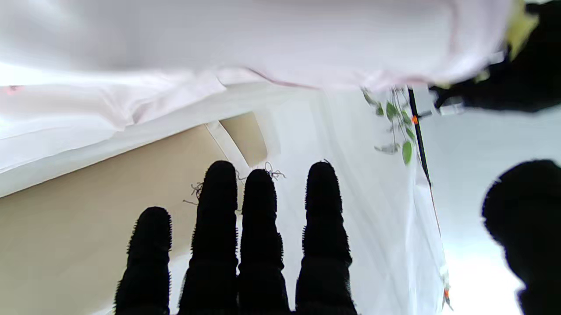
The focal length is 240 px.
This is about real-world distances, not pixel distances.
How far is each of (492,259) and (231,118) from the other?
129.4 cm

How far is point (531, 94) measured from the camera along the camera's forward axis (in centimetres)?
16.5

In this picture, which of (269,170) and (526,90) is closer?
(526,90)

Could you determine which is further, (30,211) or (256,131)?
(256,131)

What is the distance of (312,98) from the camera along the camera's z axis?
710mm

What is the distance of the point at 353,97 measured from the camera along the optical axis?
808 mm

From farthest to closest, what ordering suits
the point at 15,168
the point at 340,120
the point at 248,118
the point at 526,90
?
1. the point at 340,120
2. the point at 248,118
3. the point at 15,168
4. the point at 526,90

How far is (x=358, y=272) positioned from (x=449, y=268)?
2.481ft

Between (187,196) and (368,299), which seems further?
(368,299)

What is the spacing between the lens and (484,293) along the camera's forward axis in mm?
1052

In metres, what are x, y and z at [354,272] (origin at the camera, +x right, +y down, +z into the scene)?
(0.230, 0.316, 0.652)

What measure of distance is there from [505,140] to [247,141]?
1114 millimetres

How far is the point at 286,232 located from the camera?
582mm

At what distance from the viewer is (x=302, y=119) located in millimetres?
668

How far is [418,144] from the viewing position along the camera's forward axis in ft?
3.254

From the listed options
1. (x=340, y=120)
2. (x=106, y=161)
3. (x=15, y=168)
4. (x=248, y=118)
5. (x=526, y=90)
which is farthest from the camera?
(x=340, y=120)

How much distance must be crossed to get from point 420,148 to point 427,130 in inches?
5.34

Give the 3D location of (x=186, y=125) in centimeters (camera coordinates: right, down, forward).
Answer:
(-15.2, -5.7, 43.5)

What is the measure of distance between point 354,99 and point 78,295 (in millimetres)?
826

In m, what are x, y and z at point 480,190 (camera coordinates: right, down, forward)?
(0.917, 0.149, 1.034)

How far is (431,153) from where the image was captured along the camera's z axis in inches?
43.49

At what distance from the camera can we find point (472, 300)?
107.1 cm

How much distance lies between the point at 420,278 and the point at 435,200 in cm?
41.4
